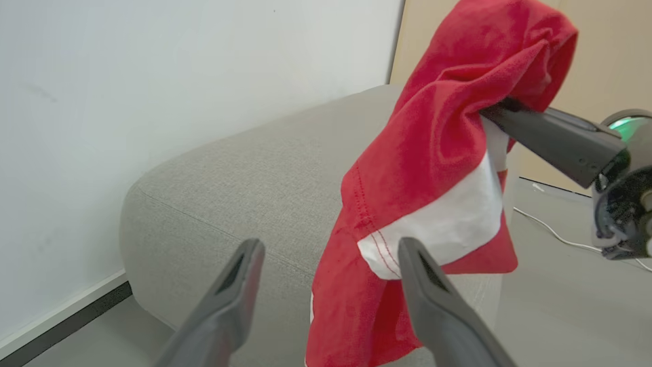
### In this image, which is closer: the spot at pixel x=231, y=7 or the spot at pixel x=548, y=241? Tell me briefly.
Closer: the spot at pixel x=231, y=7

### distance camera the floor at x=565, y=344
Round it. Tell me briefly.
About 70 cm.

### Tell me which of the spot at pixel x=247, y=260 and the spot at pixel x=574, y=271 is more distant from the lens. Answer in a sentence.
It would be the spot at pixel x=574, y=271.

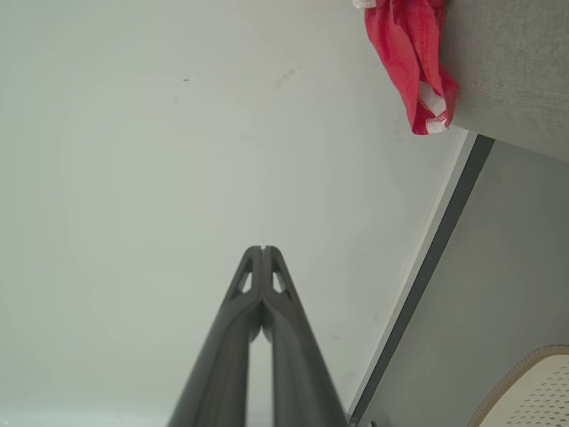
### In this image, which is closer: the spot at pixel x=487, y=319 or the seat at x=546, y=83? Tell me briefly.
Closer: the seat at x=546, y=83

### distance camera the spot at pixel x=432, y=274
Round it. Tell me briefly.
About 73 cm.

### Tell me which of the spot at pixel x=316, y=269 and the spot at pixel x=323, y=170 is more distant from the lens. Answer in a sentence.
It would be the spot at pixel x=316, y=269.

